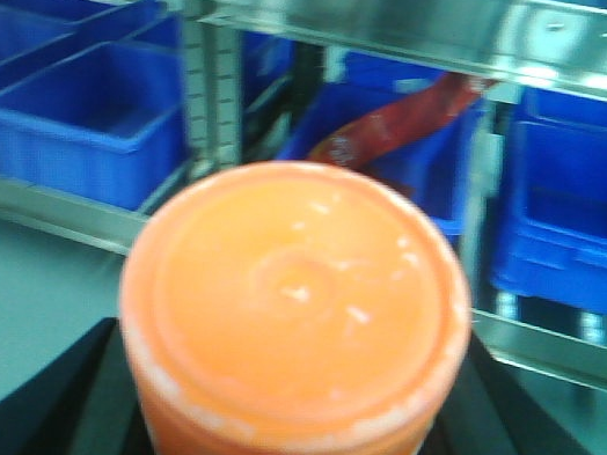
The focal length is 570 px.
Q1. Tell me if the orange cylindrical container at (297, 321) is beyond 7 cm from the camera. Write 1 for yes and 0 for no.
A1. 1

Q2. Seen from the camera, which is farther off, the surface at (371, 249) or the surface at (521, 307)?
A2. the surface at (521, 307)

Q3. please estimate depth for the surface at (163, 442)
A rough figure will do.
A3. 8 cm

